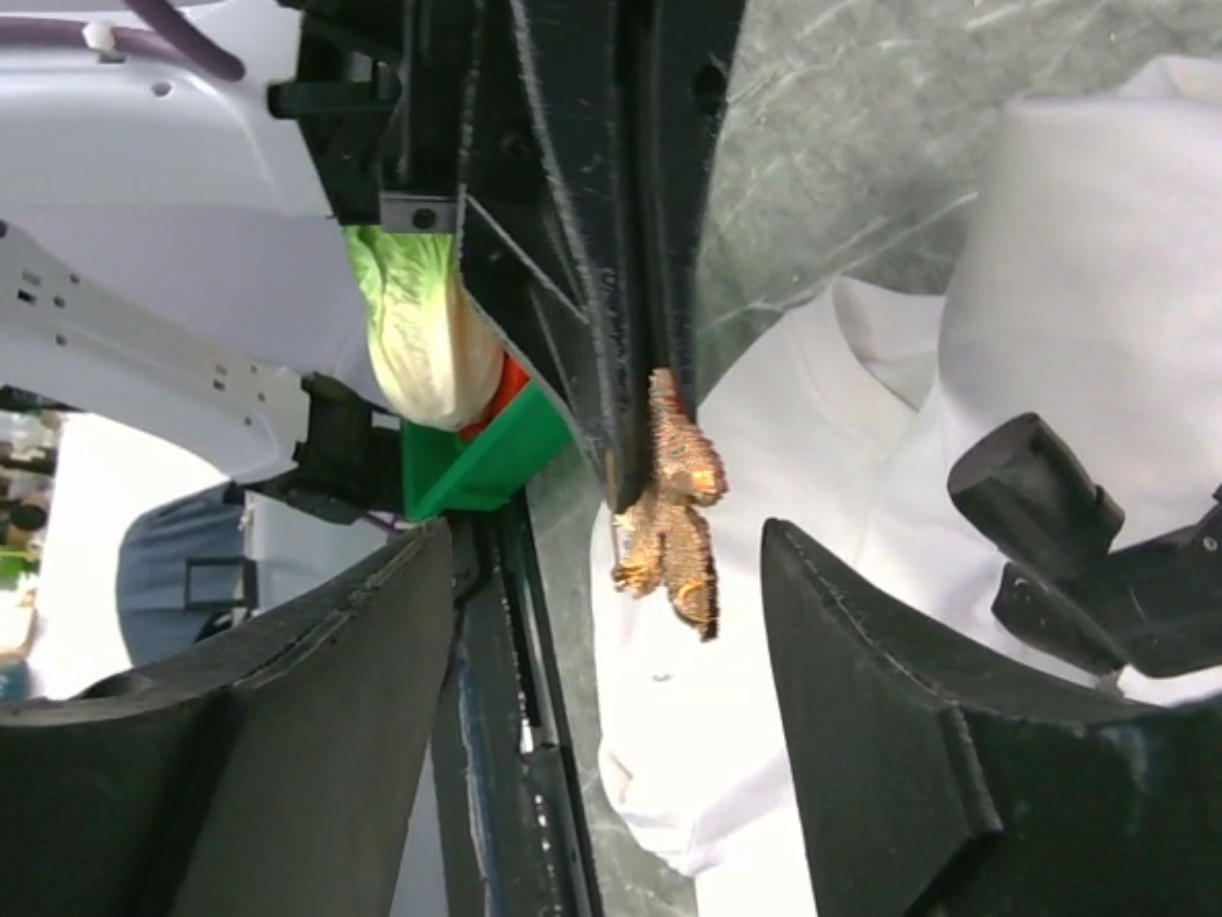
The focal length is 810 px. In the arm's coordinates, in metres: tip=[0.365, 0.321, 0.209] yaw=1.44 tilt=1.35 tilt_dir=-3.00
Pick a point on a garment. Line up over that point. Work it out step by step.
Garment: pixel (1109, 310)
Going straight down, the gripper lands at: (648, 544)
Gap right in the picture ≈ 0.061 m
Gap up in the picture ≈ 0.054 m
Picture right, in the arm's axes = (cos(yaw), sin(yaw)) = (cos(1.44), sin(1.44)) = (0.130, 0.991)
Picture up, in the arm's axes = (-sin(yaw), cos(yaw)) = (-0.991, 0.130)
Move = gap right × picture right + gap up × picture up = 0.061 × (0.130, 0.991) + 0.054 × (-0.991, 0.130) = (-0.046, 0.067) m
Target = tip + move = (0.365, 0.321) + (-0.046, 0.067) = (0.319, 0.388) m
Length of the move = √((-0.046)² + 0.067²) = 0.081 m
Lined up before the move (within 0.02 m)? 0.081 ≥ 0.02, so no
